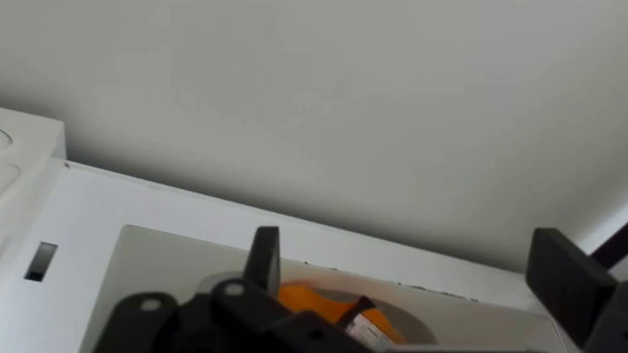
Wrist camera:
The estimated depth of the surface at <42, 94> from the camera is 289mm.
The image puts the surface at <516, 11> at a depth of 253mm.
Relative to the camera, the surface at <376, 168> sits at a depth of 336mm.
